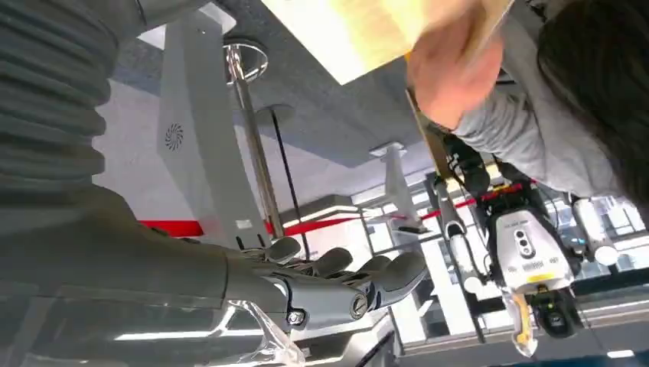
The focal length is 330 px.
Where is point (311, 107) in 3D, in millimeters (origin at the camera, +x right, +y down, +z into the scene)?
(-93, -509, 2160)

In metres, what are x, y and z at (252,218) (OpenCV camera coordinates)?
(-0.235, 0.106, 1.075)

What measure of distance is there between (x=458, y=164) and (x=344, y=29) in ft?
4.76

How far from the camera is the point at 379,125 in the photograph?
2730 mm

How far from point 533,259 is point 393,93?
1.34 metres

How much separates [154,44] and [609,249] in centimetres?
208.3

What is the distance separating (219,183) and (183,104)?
0.28m

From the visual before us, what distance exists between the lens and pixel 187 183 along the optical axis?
102.2cm

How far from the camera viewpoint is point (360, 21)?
1.497ft

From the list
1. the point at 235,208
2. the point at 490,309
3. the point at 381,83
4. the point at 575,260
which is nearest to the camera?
the point at 235,208

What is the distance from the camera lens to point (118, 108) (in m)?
1.58

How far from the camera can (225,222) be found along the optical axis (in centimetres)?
96.7

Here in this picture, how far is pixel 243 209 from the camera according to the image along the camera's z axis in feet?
3.47

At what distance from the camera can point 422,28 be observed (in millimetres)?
506

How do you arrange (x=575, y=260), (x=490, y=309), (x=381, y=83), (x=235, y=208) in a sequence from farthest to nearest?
(x=490, y=309) > (x=381, y=83) > (x=575, y=260) > (x=235, y=208)

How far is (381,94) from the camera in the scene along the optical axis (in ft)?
7.35

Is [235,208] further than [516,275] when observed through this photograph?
No

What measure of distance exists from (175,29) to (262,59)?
0.49 m

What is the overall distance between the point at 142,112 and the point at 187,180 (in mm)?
893

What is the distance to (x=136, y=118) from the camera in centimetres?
170.2

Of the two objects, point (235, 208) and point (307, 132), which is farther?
point (307, 132)

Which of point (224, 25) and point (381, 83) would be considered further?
point (381, 83)

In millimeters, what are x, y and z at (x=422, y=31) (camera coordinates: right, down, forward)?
(150, -239, 511)
